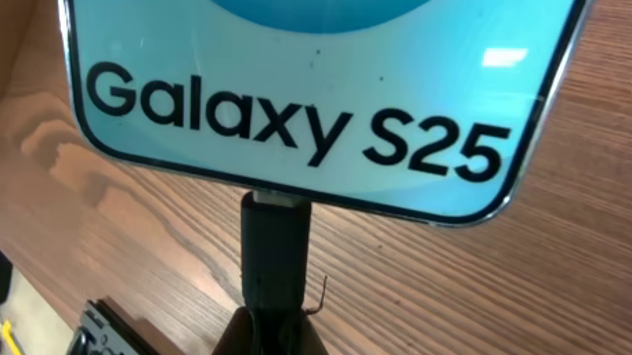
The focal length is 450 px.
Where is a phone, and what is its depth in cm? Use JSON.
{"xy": [318, 55], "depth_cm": 6.2}
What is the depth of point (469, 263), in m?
0.31
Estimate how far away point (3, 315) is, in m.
1.96
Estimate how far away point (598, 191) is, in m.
0.28
